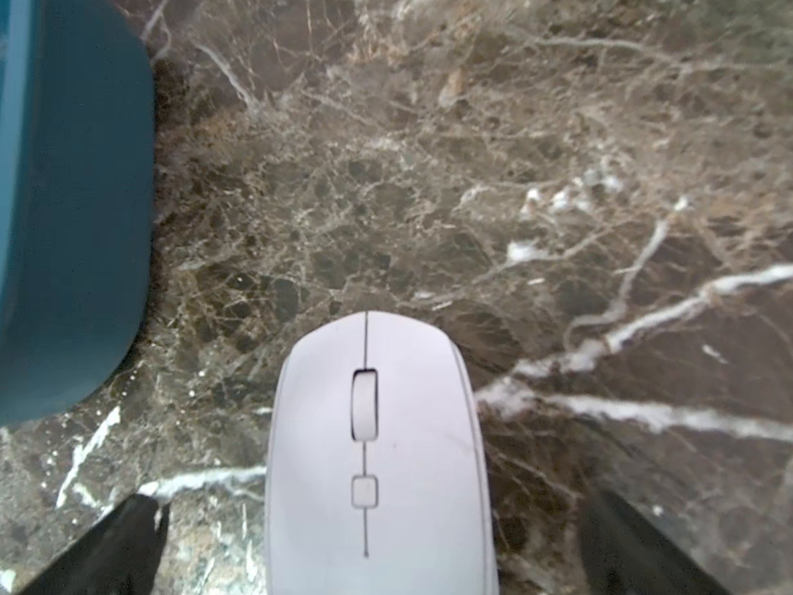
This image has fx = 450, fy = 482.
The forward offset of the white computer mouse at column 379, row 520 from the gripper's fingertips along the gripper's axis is 7 mm.
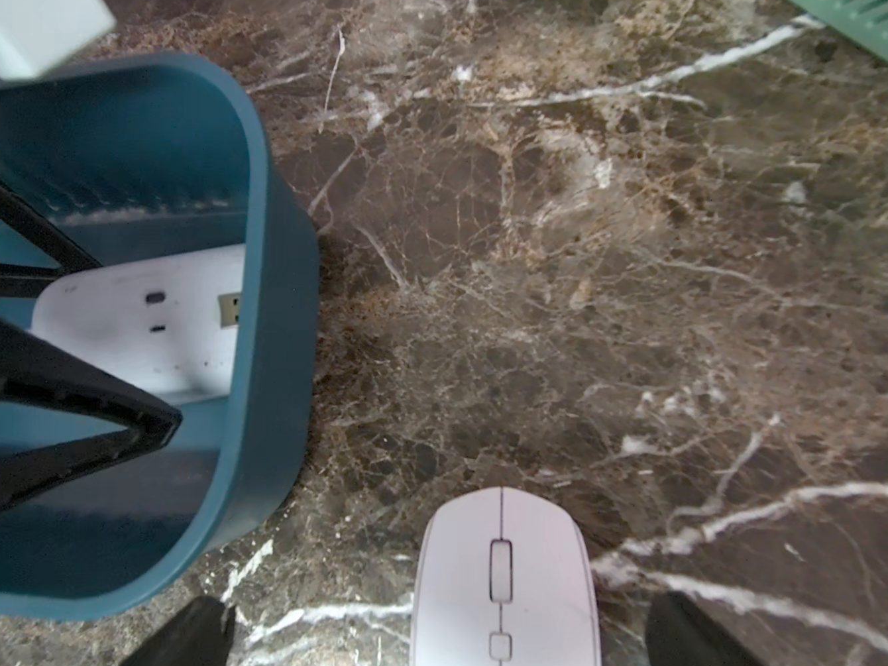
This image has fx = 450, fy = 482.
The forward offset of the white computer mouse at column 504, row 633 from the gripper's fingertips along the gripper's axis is 24 mm.
